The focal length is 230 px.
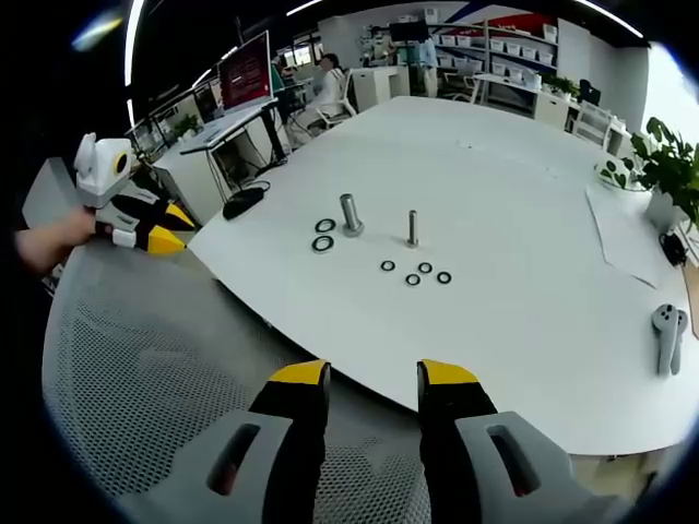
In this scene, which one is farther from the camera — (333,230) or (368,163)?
(368,163)

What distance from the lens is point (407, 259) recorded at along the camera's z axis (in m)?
0.309

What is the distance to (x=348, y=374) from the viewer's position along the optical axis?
0.222 metres

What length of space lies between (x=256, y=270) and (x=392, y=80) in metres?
4.188

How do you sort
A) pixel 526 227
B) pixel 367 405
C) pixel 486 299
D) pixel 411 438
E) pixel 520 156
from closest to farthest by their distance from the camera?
pixel 411 438 → pixel 367 405 → pixel 486 299 → pixel 526 227 → pixel 520 156

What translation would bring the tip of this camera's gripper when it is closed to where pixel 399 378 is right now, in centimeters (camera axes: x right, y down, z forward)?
(2.5, 6.7, 8.5)

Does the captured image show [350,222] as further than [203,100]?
No

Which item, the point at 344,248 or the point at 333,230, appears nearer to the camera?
the point at 344,248

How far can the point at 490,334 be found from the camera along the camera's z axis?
8.75 inches

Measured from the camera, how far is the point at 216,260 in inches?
14.69

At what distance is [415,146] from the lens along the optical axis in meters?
0.528

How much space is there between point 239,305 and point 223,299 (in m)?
0.037

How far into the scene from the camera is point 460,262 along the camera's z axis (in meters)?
0.291

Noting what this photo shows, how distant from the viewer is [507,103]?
3.210 metres

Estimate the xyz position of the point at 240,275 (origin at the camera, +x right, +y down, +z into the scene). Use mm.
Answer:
(-204, 25, 338)

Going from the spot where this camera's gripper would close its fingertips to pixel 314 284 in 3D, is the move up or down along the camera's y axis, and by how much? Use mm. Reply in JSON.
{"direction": "up", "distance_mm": 22}

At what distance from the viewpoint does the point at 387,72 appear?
109.66 inches

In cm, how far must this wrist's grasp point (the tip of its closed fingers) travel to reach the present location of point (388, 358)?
11.3

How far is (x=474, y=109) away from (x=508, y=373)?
1016mm

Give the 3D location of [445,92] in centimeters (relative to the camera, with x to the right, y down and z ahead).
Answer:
(173.0, -361.6, 372.4)

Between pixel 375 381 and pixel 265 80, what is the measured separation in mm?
767

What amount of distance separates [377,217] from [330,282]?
137mm

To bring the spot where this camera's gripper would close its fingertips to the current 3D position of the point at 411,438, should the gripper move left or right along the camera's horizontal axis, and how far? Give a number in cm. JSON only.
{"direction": "right", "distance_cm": 3.2}

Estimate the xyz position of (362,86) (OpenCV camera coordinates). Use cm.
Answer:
(-4.0, -274.7, 286.6)

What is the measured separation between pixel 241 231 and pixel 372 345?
0.345 m

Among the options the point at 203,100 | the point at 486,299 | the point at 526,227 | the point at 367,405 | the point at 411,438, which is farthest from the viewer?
the point at 203,100

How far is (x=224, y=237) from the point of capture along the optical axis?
0.416 m
